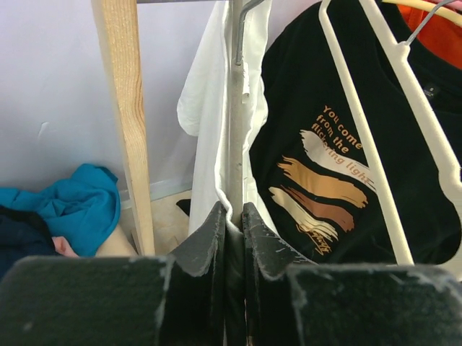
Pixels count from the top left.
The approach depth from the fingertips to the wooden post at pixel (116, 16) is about 1.1 inches.
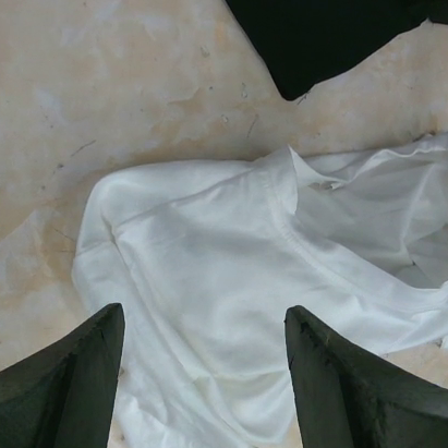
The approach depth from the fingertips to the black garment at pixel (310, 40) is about 9.6 inches.
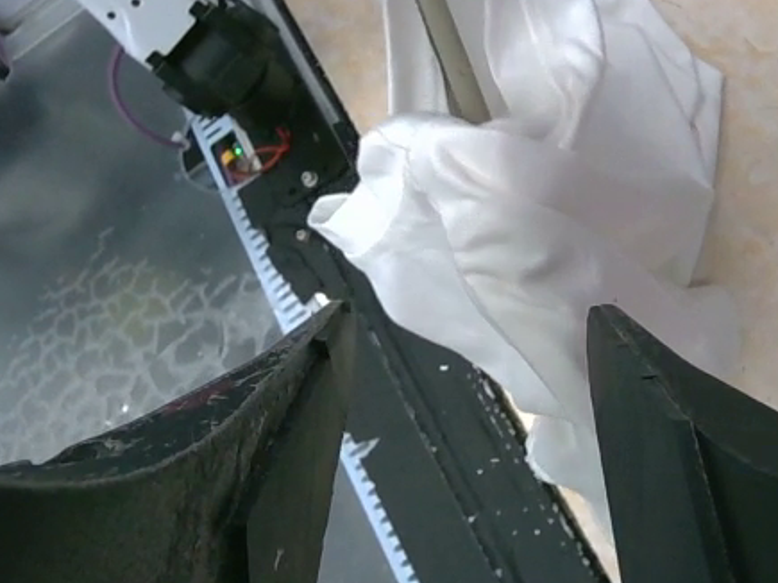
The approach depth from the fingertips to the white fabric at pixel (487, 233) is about 0.6 inches.
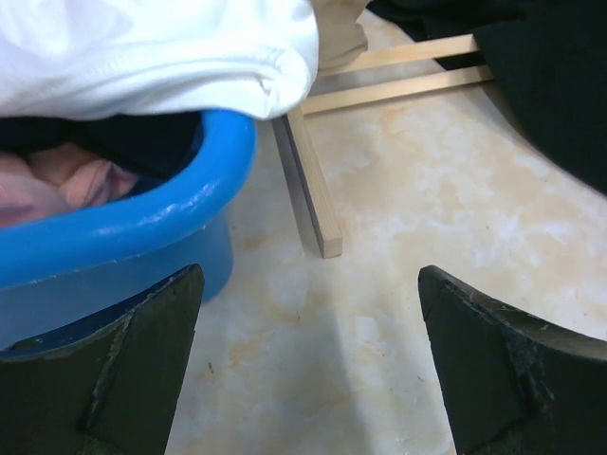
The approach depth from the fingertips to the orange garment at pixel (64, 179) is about 2.1 inches.
